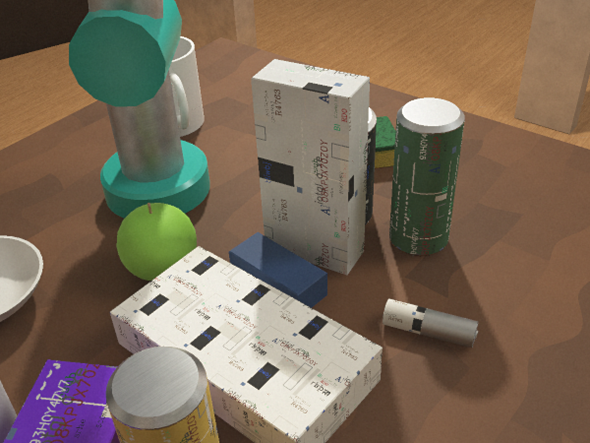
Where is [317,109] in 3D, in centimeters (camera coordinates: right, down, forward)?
(1.7, -8.4, 51.1)

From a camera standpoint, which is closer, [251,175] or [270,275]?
[270,275]

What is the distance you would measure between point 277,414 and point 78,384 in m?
0.129

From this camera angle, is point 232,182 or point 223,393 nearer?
point 223,393

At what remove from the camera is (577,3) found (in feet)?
6.358

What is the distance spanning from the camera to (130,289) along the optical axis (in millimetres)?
595

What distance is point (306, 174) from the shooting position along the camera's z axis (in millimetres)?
554

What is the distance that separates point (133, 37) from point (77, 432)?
32.1 centimetres

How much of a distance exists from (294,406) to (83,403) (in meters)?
0.135

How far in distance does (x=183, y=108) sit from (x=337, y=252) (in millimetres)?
263

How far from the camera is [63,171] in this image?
74.8 centimetres

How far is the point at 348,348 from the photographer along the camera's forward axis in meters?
0.485

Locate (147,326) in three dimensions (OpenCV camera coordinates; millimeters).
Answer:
(-111, 79, 508)

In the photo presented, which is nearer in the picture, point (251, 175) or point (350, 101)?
point (350, 101)

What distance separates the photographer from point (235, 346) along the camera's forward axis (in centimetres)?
49.1

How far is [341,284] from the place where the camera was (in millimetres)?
591

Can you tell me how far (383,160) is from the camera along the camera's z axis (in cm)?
72.1
